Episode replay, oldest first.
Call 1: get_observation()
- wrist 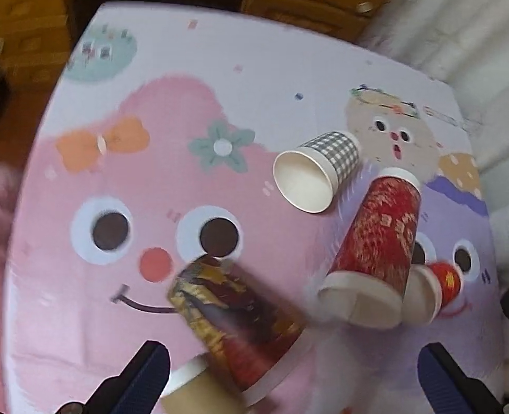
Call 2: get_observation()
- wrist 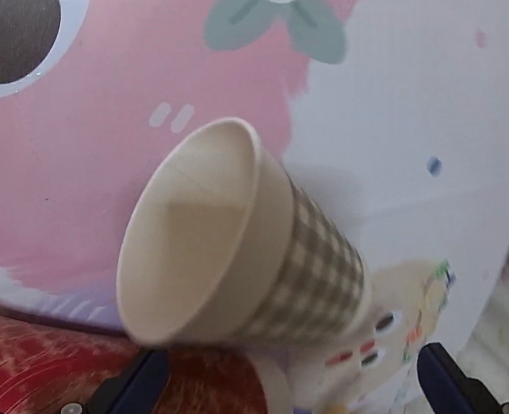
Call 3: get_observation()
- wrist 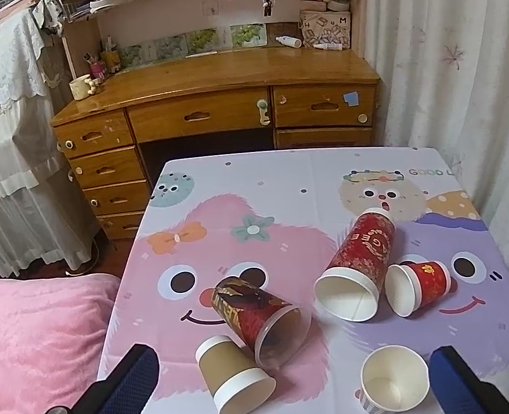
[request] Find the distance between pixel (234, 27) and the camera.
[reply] Pixel (234, 27) has a depth from the camera of 1511 mm.
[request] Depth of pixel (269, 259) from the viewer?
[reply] Pixel (269, 259) lies at roughly 544 mm from the camera.
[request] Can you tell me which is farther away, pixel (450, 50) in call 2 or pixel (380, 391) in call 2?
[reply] Given pixel (450, 50) in call 2 and pixel (380, 391) in call 2, the farther one from the lens is pixel (380, 391) in call 2.
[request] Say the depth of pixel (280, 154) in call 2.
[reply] Pixel (280, 154) in call 2 is at a depth of 170 mm.
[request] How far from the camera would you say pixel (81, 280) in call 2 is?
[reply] The distance between the camera and pixel (81, 280) in call 2 comes out to 160 mm.
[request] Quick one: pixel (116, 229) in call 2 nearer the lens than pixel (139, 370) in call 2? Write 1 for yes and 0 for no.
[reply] 0
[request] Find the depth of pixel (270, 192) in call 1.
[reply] The camera sees pixel (270, 192) in call 1 at a depth of 392 mm.
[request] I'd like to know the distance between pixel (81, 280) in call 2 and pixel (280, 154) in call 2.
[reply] The 3D distance between pixel (81, 280) in call 2 and pixel (280, 154) in call 2 comes to 131 mm.
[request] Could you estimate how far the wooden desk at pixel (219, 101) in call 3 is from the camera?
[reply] The depth at the wooden desk at pixel (219, 101) in call 3 is 1126 mm.
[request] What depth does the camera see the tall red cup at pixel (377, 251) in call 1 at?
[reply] From where the picture was taken, the tall red cup at pixel (377, 251) in call 1 is about 298 mm away.
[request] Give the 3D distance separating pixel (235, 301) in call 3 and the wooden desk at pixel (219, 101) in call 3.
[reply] The distance of pixel (235, 301) in call 3 from the wooden desk at pixel (219, 101) in call 3 is about 884 mm.
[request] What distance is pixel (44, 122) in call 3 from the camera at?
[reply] Pixel (44, 122) in call 3 appears at a camera distance of 1270 mm.
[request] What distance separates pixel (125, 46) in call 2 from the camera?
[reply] The range from the camera to pixel (125, 46) in call 2 is 123 mm.
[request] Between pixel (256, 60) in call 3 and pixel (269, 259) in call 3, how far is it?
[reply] The Euclidean distance from pixel (269, 259) in call 3 to pixel (256, 60) in call 3 measures 1061 mm.
